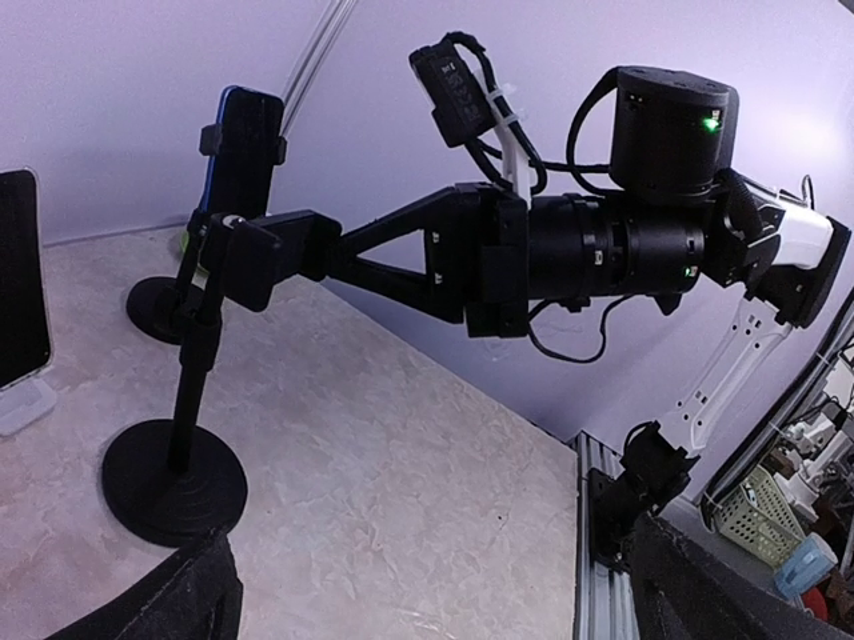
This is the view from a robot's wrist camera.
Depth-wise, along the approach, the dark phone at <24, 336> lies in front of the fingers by 16cm.
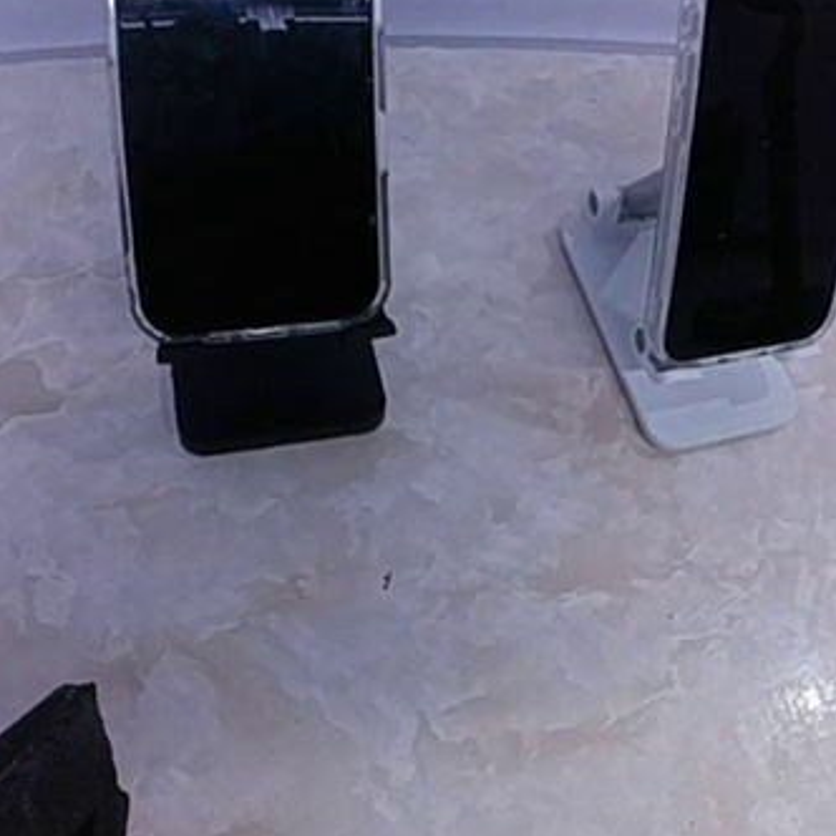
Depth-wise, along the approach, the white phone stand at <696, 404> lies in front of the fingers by 20cm.
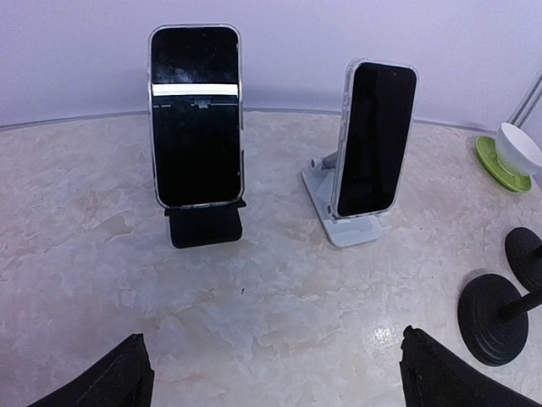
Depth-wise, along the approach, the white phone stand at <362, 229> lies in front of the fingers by 21cm.
